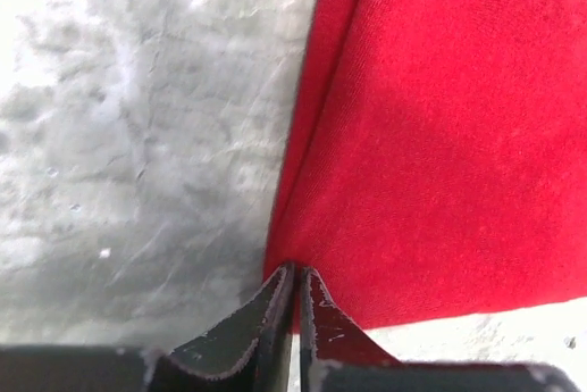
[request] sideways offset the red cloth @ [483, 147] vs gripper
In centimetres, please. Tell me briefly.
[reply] Measured sideways from the fingers, the position of the red cloth @ [483, 147] is 7.1 centimetres right.
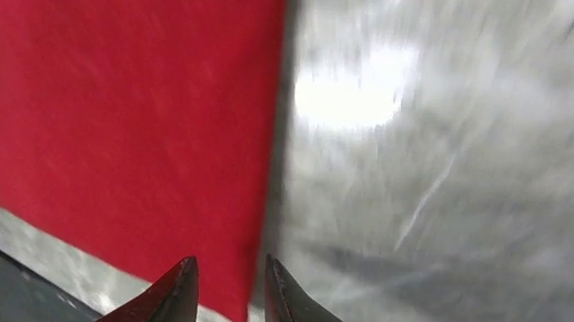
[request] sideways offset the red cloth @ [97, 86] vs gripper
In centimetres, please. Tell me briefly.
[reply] Measured sideways from the fingers, the position of the red cloth @ [97, 86] is 6.0 centimetres left.
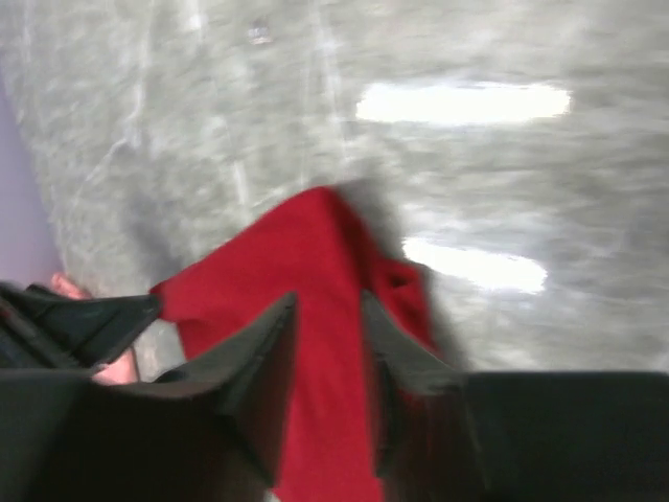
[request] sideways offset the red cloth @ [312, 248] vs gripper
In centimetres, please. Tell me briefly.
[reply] Measured sideways from the fingers, the position of the red cloth @ [312, 248] is 1.3 centimetres left.
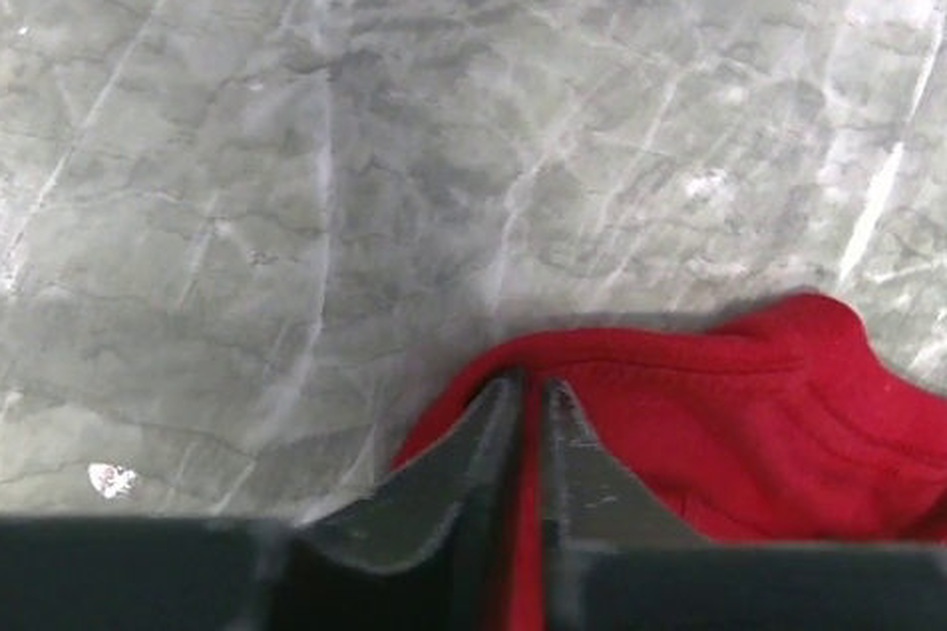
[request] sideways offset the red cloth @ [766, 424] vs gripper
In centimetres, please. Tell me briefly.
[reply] Measured sideways from the fingers, the position of the red cloth @ [766, 424] is 5.3 centimetres right.
